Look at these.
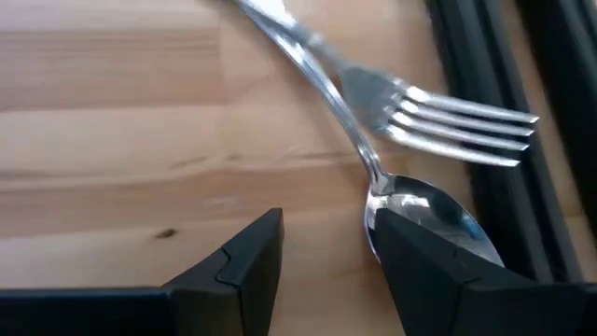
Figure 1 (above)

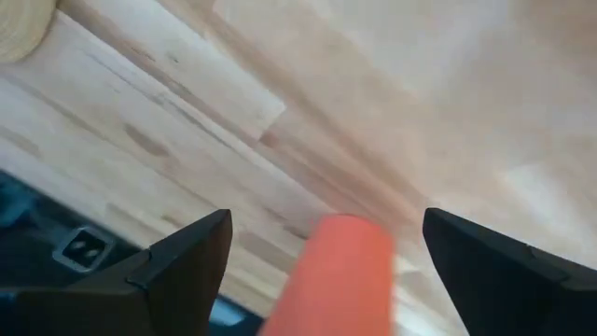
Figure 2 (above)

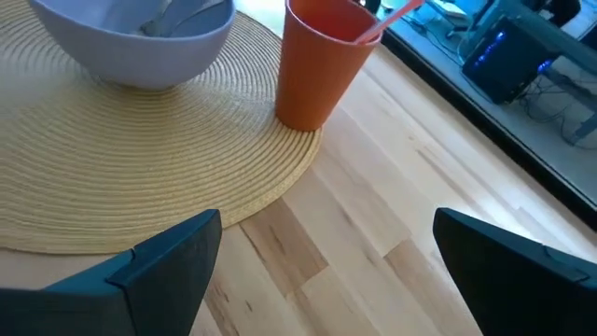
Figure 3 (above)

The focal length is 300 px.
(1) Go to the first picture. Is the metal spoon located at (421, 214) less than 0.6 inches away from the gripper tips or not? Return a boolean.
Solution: false
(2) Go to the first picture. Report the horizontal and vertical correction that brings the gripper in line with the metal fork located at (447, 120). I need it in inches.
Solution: 1.8 inches to the right and 1.3 inches up
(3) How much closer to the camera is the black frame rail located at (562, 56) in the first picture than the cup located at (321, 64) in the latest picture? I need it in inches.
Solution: 4.0 inches
